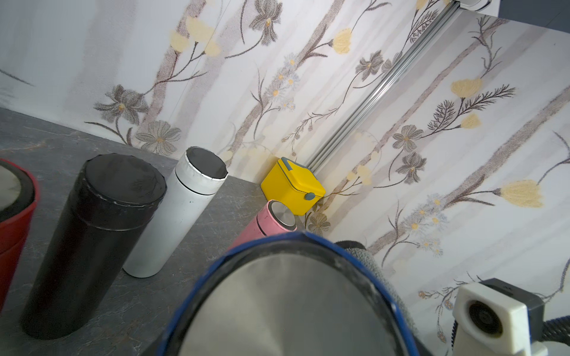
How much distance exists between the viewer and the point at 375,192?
0.769m

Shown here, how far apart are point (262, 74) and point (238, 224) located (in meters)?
0.424

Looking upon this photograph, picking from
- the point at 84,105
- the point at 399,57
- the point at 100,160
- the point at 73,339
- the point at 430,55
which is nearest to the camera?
the point at 100,160

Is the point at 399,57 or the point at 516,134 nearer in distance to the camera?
the point at 516,134

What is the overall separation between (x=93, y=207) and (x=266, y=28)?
541mm

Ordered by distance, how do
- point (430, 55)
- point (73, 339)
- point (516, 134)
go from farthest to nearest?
point (430, 55), point (516, 134), point (73, 339)

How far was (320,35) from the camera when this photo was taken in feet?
1.971

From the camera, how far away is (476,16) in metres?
0.680

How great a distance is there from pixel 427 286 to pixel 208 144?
80.4 cm

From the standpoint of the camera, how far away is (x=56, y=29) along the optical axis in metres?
0.362

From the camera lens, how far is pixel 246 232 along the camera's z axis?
33.0 cm

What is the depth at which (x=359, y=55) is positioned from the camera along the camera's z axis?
2.315 feet

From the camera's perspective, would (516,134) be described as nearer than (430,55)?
Yes

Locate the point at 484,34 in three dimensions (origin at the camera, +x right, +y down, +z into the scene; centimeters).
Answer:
(64.0, -43.6, 65.4)

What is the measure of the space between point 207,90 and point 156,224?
15.50 inches

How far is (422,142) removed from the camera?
70.0cm

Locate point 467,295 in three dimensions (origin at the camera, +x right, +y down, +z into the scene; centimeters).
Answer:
(13.5, 8.5, 15.0)

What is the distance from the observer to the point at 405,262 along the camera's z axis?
2.163ft

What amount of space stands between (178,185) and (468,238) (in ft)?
2.454

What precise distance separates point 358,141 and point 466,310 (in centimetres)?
76.6

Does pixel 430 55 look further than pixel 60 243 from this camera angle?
Yes

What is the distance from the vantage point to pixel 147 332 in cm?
28.4

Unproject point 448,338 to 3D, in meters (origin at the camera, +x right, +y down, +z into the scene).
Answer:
(0.442, 0.426, 0.556)
